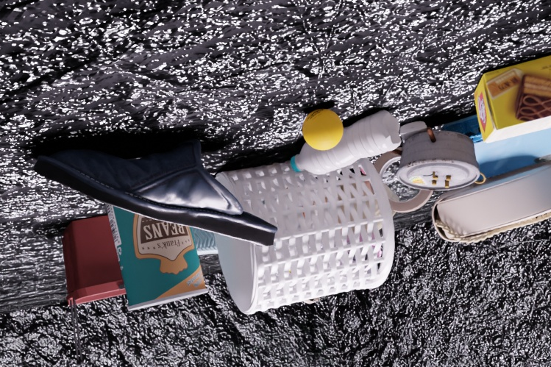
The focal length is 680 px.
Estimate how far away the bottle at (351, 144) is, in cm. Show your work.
Edges: (294, 169), (399, 123)
Actual span ≈ 13.0 cm
Span in the image = √((399 − 294)² + (169 − 123)²) = 115 px
Depth = focal length × actual span ÷ span in the image = 680 × 13.0 ÷ 115 = 76.9 cm
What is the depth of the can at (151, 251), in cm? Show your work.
Edges: (111, 205), (134, 310)
Actual span ≈ 13.3 cm
Span in the image = √((134 − 111)² + (310 − 205)²) = 107 px
Depth = focal length × actual span ÷ span in the image = 680 × 13.3 ÷ 107 = 84.5 cm
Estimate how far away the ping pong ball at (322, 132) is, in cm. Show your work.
Edges: (301, 129), (343, 129)
Actual span ≈ 4.2 cm
Span in the image = 343 − 301 = 42 px
Depth = focal length × actual span ÷ span in the image = 680 × 4.2 ÷ 42 = 68.0 cm
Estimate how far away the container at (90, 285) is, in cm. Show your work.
Edges: (105, 216), (81, 362)
Actual span ≈ 22.1 cm
Span in the image = √((105 − 81)² + (362 − 216)²) = 148 px
Depth = focal length × actual span ÷ span in the image = 680 × 22.1 ÷ 148 = 101.5 cm
